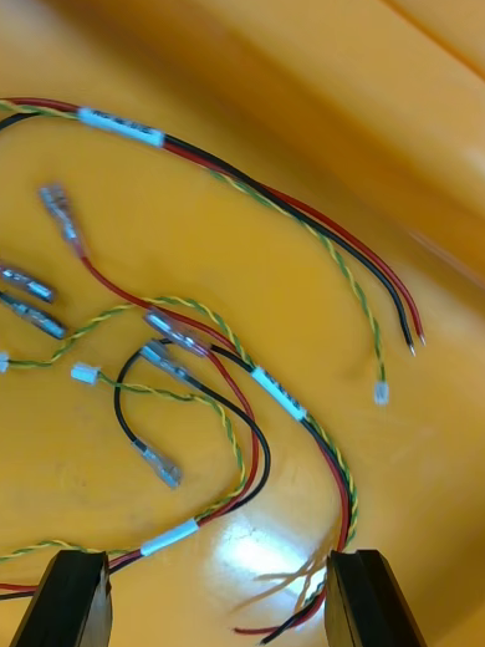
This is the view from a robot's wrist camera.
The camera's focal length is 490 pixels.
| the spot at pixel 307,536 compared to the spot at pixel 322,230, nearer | spot at pixel 322,230 |
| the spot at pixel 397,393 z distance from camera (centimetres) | 16.3 |
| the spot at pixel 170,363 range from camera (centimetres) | 15.9 |
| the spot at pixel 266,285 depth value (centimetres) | 15.1 |
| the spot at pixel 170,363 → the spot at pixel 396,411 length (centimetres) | 7.6 |
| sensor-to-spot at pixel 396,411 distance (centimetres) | 16.5 |
